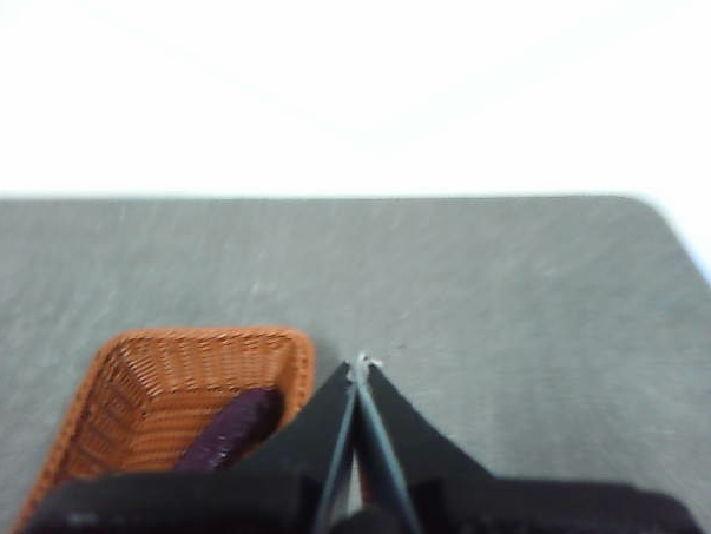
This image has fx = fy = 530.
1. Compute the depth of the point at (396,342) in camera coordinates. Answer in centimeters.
55.8
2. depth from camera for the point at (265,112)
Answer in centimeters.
66.5
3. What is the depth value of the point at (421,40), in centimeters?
60.0
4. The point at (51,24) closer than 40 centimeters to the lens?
Nope.
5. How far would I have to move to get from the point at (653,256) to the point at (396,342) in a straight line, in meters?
0.353
